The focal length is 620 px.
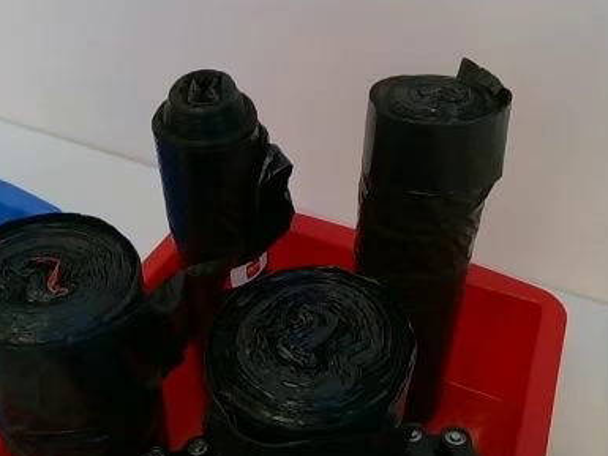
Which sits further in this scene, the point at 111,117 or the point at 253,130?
the point at 111,117

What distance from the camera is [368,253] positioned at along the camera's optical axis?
238mm

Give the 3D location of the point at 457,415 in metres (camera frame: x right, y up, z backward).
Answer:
(0.072, -0.088, -0.297)

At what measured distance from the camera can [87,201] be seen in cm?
43.0

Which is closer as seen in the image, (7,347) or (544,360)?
(7,347)

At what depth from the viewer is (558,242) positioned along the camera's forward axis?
1.164ft

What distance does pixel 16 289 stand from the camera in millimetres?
138

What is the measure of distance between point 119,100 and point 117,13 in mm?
66

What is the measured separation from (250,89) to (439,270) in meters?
0.196

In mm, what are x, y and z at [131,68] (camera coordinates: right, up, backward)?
(-115, 107, -409)

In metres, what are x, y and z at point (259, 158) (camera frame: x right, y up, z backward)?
(-0.015, 0.024, -0.216)

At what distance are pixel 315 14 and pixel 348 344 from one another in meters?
0.249

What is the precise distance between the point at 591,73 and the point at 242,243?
0.186 meters

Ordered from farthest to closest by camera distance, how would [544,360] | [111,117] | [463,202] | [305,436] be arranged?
[111,117] > [544,360] > [463,202] > [305,436]

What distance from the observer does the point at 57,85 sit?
0.449 m

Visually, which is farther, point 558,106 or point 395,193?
point 558,106

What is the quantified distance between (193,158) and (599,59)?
19.7 centimetres

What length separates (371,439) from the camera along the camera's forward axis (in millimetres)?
129

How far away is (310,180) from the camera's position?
0.403m

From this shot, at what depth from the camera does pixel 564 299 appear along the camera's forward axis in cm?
36.9

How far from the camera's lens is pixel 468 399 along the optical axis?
301 mm

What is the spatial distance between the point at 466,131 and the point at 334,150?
190mm

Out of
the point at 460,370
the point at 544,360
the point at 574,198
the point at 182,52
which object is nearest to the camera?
the point at 544,360
